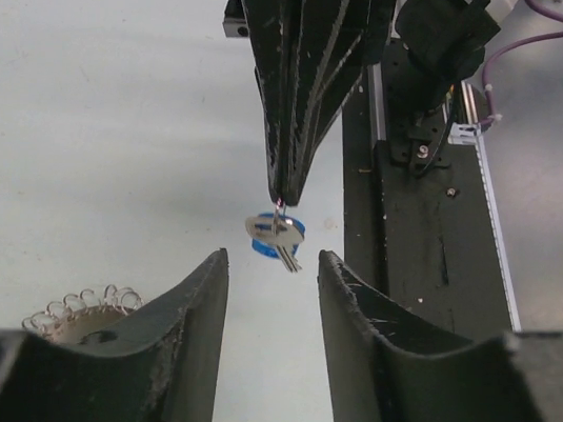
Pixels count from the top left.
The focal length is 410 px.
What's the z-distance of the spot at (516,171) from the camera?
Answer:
48 cm.
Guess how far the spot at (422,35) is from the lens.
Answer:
40 cm.
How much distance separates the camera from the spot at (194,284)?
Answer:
11 cm.
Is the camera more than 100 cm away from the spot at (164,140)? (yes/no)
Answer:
No.
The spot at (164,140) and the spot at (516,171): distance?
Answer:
40 cm.
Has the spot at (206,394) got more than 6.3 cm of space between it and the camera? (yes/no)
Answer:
Yes.
